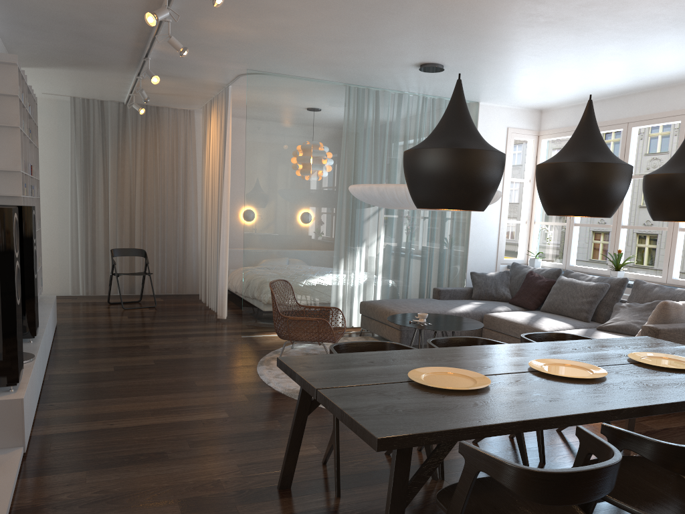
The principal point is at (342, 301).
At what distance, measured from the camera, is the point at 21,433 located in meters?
3.18

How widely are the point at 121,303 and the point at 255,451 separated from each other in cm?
507

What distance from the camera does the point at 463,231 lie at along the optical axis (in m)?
7.36

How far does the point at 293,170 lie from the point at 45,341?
9.89 ft

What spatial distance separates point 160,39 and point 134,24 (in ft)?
1.37

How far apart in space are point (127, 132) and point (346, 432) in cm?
642

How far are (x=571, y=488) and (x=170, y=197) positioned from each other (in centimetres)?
804

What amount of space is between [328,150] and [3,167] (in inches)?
126

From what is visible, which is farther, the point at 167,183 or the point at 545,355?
the point at 167,183

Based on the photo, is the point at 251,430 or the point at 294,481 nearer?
the point at 294,481

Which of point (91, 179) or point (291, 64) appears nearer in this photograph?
point (291, 64)

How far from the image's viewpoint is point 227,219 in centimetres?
701

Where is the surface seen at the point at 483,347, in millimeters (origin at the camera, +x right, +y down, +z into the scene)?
(783, 255, 3273)

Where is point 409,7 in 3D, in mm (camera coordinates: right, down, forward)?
(454, -2008, 4036)

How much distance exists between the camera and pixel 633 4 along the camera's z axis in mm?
3802

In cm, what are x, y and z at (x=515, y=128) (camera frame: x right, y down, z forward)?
(217, -217, 742)

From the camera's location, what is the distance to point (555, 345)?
3432mm

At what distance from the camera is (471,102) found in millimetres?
7129

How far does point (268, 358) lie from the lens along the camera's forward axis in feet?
18.1

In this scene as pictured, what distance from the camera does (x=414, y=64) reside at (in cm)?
555

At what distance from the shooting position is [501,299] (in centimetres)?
689

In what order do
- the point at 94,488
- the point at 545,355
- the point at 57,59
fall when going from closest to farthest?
the point at 94,488 < the point at 545,355 < the point at 57,59

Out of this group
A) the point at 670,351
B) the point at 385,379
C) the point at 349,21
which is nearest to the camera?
the point at 385,379
